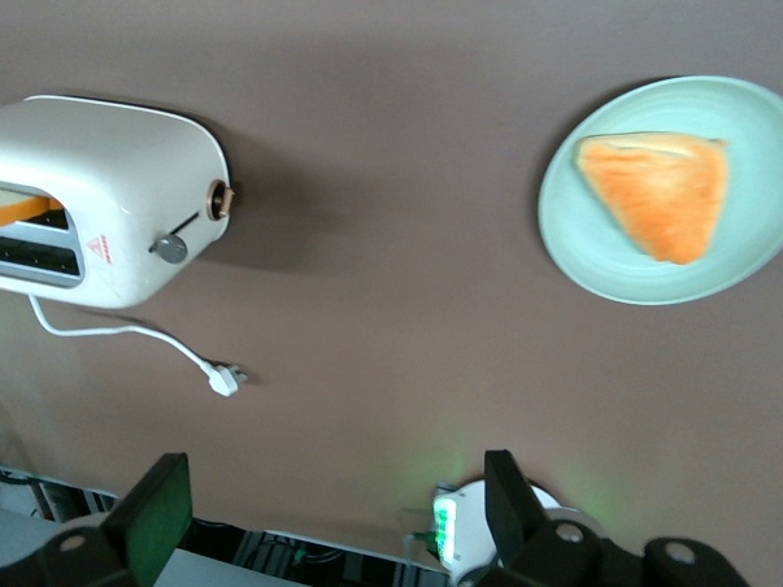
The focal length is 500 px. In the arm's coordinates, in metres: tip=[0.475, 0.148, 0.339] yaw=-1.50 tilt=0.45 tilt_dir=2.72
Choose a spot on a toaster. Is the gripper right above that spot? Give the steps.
Toaster: at (135, 174)
Where the gripper would land: (447, 146)
Gap right in the picture ≈ -0.220 m
Gap up in the picture ≈ 0.006 m, after correcting for the viewing angle (in raw pixels, the point is below the landing spot)
Picture right, in the arm's axes = (cos(yaw), sin(yaw)) = (cos(-1.50), sin(-1.50)) = (0.071, -0.997)
Picture up, in the arm's axes = (-sin(yaw), cos(yaw)) = (0.997, 0.071)
Move = gap right × picture right + gap up × picture up = -0.220 × (0.071, -0.997) + 0.006 × (0.997, 0.071) = (-0.010, 0.220) m
Target = tip + move = (0.475, 0.148) + (-0.010, 0.220) = (0.465, 0.368) m
Length of the move = √((-0.010)² + 0.220²) = 0.220 m
Lined up (within 0.02 m)? 0.220 ≥ 0.02, so no
